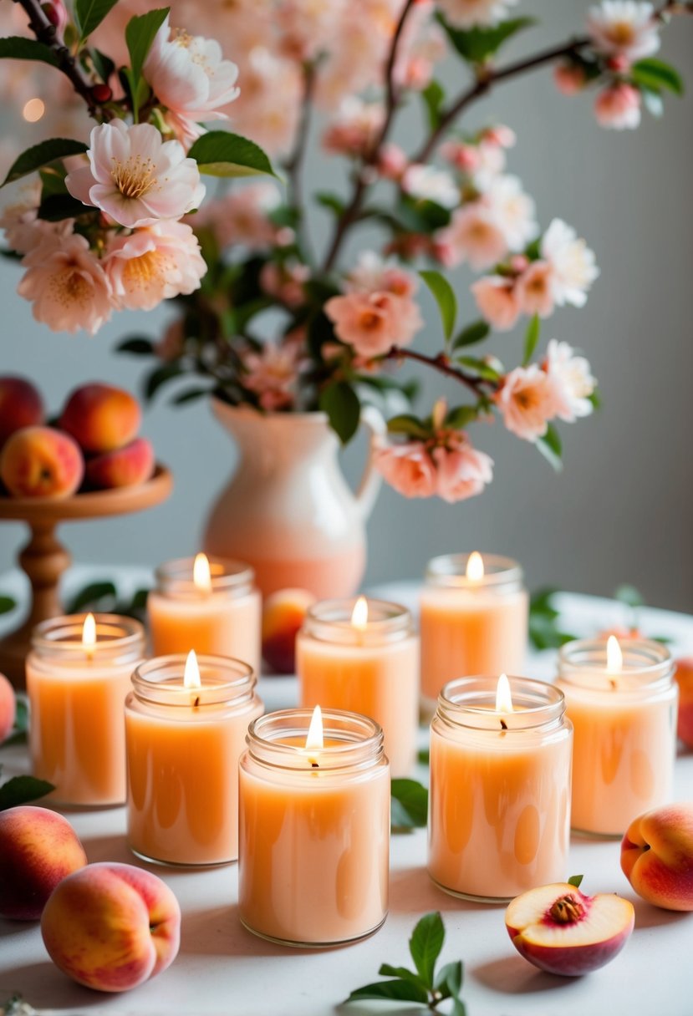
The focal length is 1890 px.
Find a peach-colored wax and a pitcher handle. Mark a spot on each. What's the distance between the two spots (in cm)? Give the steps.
Peach-colored wax: at (499, 810), depth ≈ 87.0 cm
Pitcher handle: at (370, 467), depth ≈ 122.7 cm
Difference across the image ≈ 17.5 cm
Depth difference = 122.7 - 87.0 = 35.7 cm
Straight-line distance = sqrt(difference across the image^2 + depth difference^2) = sqrt(17.5^2 + 35.7^2) = 39.8 cm
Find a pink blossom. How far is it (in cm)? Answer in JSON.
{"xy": [136, 175], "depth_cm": 83.6}
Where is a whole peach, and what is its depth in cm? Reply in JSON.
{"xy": [112, 927], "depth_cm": 78.1}
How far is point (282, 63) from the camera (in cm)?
125.2
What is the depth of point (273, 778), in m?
0.839
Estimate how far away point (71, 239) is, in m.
0.890
